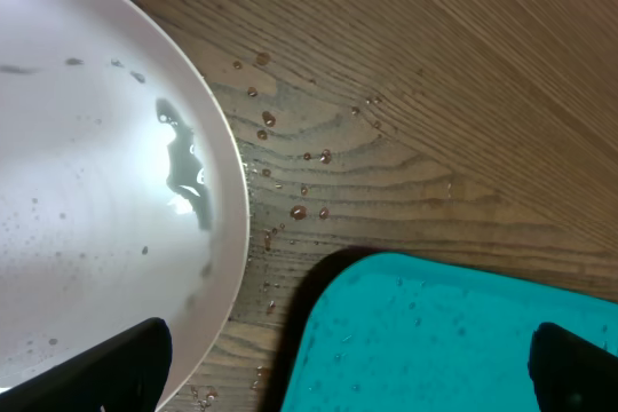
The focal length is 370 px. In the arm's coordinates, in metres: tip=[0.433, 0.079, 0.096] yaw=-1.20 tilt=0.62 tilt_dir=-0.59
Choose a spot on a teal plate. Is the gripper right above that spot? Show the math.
Teal plate: at (421, 325)
Where the gripper would land: (243, 252)
Error right in the picture ~ 0.116 m
Error up in the picture ~ -0.063 m
Picture right, in the arm's axes = (cos(yaw), sin(yaw)) = (cos(-1.20), sin(-1.20)) = (0.362, -0.932)
Picture up, in the arm's axes = (-sin(yaw), cos(yaw)) = (0.932, 0.362)
Move = error right * picture right + error up * picture up = 0.116 * (0.362, -0.932) + (-0.063) * (0.932, 0.362) = (-0.017, -0.131) m
Goal = tip + move = (0.433, 0.079) + (-0.017, -0.131) = (0.416, -0.052) m
Distance to move = sqrt((-0.017)**2 + (-0.131)**2) = 0.132 m
Lined up (within 0.02 m)? 0.132 >= 0.02, so no
